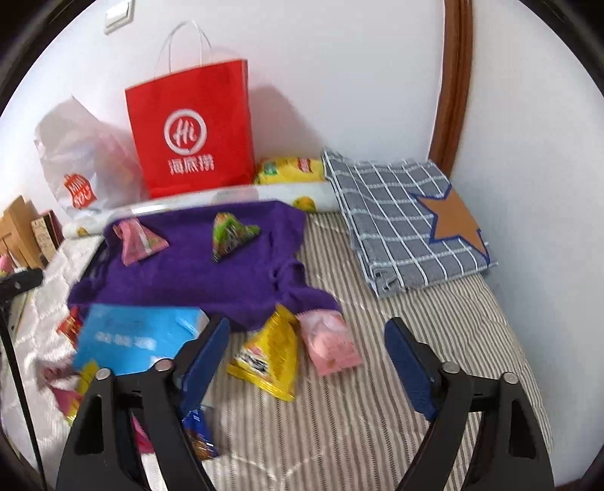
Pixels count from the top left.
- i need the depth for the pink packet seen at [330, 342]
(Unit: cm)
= 21.0
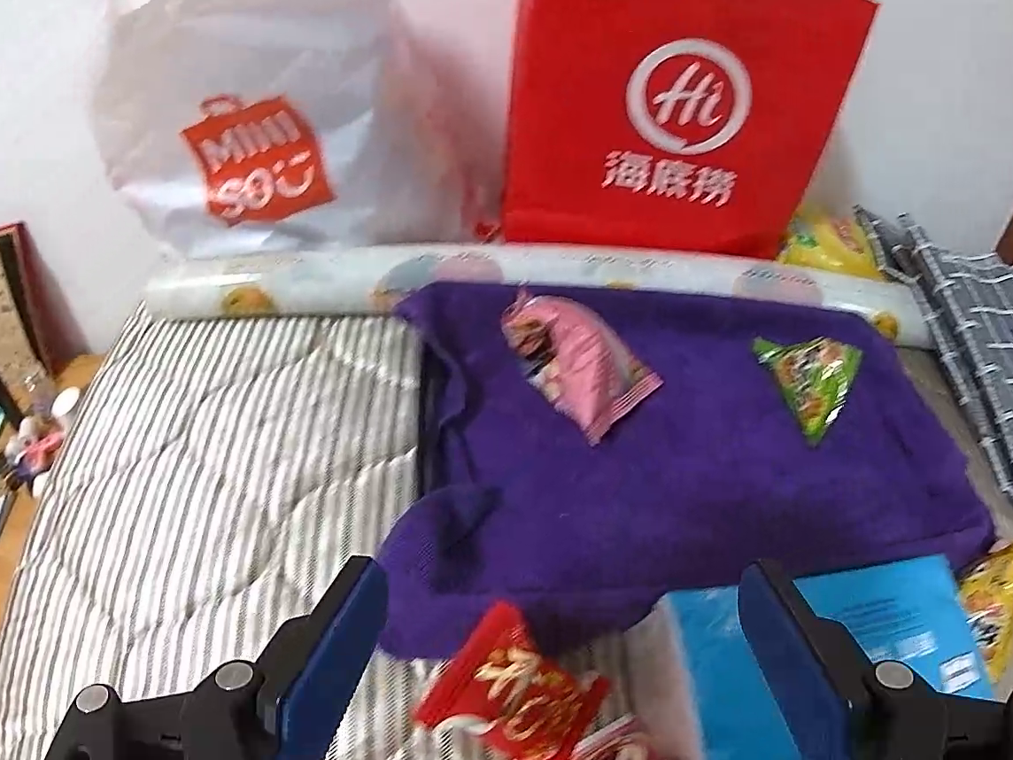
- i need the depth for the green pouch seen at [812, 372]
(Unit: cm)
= 31.5
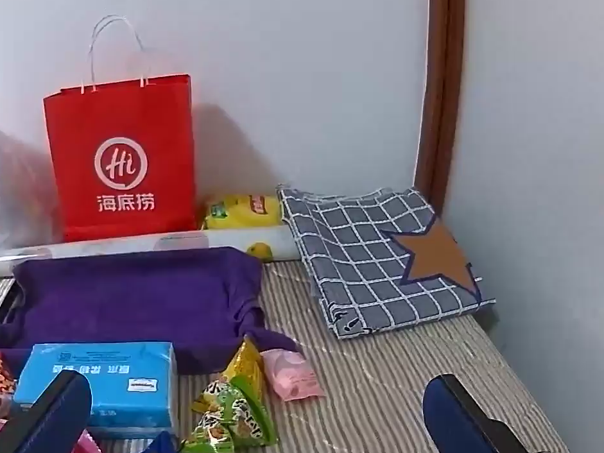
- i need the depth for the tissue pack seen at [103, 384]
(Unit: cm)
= 32.3
